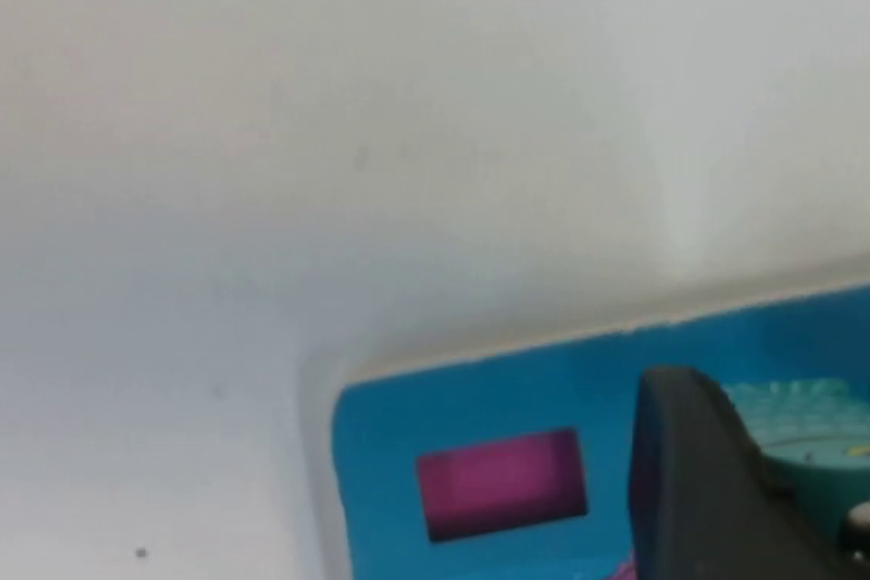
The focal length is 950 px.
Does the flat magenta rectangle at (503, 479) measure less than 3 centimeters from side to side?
Yep.
